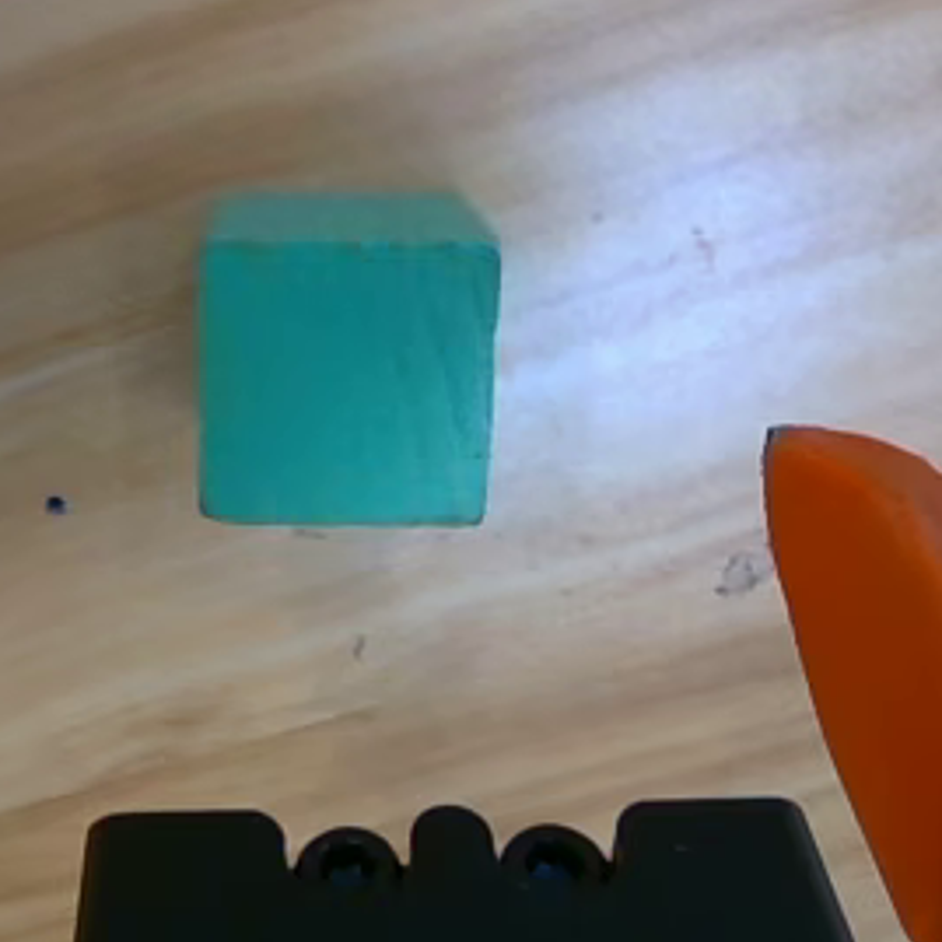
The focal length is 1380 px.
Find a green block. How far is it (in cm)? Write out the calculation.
Location: (341, 299)
Endpoints: (201, 358), (492, 358)
Apparent size = 492 - 201 = 291 px
Actual size: about 3.9 cm
Distance from the camera = focal length * actual size / apparent size = 1380 * 3.9 / 291 = 18.5 cm
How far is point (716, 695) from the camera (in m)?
0.247
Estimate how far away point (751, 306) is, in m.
0.225
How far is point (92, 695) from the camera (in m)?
0.248
